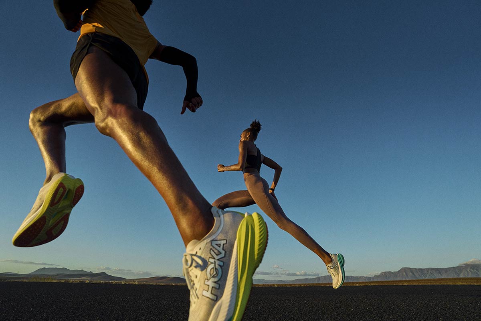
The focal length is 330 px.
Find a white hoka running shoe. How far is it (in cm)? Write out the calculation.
Location: (336, 270)
Edge pixels: (336, 254), (337, 287)
Size in the image = sqrt((337 - 336)**2 + (287 - 254)**2) = 33 px
Real size ~ 23.4 cm
Distance from the camera = focal length * real size / size in the image = 330 * 23.4 / 33 = 234.0 cm
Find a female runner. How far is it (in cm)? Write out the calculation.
Location: (269, 199)
Edge pixels: (239, 141), (339, 286)
Size in the image = sqrt((339 - 239)**2 + (286 - 141)**2) = 176 px
Real size ~ 158.0 cm
Distance from the camera = focal length * real size / size in the image = 330 * 158.0 / 176 = 296.2 cm
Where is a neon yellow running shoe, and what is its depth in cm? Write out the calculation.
Location: (50, 211)
Edge pixels: (23, 246), (75, 178)
Size in the image = sqrt((75 - 23)**2 + (246 - 178)**2) = 86 px
Real size ~ 30.0 cm
Distance from the camera = focal length * real size / size in the image = 330 * 30.0 / 86 = 115.1 cm
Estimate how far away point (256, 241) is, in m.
0.887
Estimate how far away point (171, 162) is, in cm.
91.6
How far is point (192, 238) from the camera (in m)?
0.875
